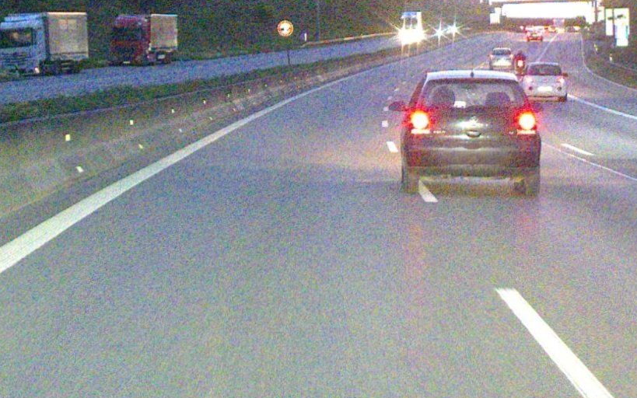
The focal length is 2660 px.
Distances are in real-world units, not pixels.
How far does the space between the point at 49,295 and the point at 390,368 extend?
170 inches

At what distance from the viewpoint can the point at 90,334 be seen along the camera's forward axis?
15.0 meters

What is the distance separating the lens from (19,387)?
1256 cm

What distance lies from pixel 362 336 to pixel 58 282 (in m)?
3.62

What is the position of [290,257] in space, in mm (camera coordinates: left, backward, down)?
(216, -20804, 455)

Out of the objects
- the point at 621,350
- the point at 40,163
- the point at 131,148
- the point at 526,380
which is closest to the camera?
the point at 526,380

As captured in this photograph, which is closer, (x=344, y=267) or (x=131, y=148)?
(x=344, y=267)

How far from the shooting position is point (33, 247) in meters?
21.4

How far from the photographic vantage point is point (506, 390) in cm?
1268

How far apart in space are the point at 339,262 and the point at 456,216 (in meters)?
6.25

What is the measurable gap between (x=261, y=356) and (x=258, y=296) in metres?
3.46

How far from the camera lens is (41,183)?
2735 centimetres

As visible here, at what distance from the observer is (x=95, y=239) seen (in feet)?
73.9

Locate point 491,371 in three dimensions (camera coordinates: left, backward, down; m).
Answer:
(-0.88, -13.50, 0.87)

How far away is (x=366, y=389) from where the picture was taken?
12.6m

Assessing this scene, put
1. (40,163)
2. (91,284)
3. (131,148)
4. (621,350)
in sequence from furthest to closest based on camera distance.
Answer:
(131,148), (40,163), (91,284), (621,350)

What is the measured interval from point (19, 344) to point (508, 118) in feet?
50.4

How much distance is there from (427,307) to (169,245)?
548 centimetres

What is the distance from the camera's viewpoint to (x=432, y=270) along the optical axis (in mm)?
19601

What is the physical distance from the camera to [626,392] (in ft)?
41.7

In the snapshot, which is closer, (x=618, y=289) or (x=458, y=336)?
(x=458, y=336)

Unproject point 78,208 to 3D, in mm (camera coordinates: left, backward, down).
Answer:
(2405, -26676, 95)

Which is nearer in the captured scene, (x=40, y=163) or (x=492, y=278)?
(x=492, y=278)
